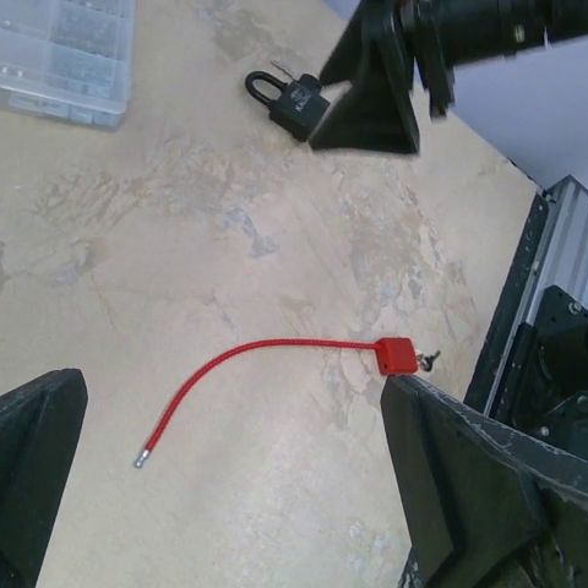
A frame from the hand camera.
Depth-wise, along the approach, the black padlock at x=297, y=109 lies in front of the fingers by 42.0 cm.
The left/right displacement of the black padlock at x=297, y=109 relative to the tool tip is 4.5 cm right.
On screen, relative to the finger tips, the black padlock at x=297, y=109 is higher.
